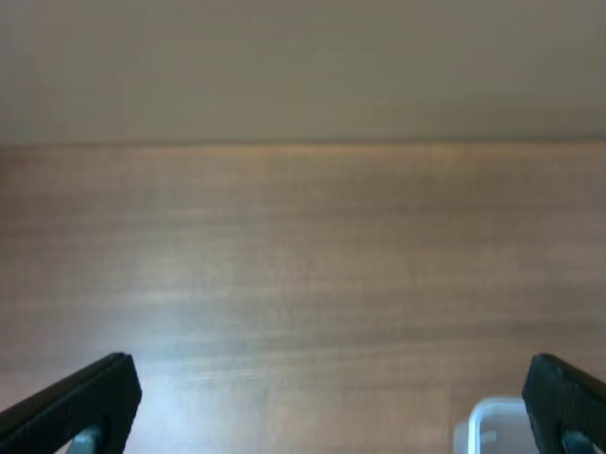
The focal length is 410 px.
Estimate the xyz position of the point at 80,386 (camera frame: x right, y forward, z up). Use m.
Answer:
(-0.041, 0.078, -0.029)

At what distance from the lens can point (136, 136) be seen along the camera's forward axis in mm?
520

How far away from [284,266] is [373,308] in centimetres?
10.3

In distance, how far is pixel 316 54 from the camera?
39.3 centimetres

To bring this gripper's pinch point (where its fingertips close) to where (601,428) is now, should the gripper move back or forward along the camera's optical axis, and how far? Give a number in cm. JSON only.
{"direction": "back", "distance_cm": 2.9}

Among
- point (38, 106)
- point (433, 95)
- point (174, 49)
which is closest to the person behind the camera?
point (174, 49)

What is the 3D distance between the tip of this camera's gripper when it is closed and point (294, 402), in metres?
0.306

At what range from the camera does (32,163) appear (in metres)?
0.545

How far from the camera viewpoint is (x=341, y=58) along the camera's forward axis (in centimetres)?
39.5

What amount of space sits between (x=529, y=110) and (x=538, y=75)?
0.053 m

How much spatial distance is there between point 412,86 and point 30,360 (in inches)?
18.62

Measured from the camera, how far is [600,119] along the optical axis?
1.467 ft

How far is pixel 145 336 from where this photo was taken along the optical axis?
0.420 meters

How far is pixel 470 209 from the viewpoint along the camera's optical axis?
17.48 inches

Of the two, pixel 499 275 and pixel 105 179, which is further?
pixel 105 179

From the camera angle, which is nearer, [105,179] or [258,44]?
[258,44]

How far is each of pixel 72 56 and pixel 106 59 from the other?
0.103 ft

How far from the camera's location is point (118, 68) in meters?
0.425

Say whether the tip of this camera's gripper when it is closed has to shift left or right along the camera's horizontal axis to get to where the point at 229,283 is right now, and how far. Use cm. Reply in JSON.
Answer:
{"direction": "left", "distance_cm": 8.3}

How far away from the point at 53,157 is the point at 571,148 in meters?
0.645

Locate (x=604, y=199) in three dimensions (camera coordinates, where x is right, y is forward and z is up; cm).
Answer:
(33.8, 43.1, 3.1)

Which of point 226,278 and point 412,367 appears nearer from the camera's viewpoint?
point 412,367

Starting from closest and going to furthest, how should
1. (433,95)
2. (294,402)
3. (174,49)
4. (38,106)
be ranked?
1. (294,402)
2. (174,49)
3. (433,95)
4. (38,106)

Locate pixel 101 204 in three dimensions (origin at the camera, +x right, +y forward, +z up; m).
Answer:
(-0.237, 0.503, 0.026)

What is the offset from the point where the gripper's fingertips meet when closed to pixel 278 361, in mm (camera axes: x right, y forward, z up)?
(-30, 298, -94)

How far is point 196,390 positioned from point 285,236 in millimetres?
176

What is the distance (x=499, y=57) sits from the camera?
381 mm
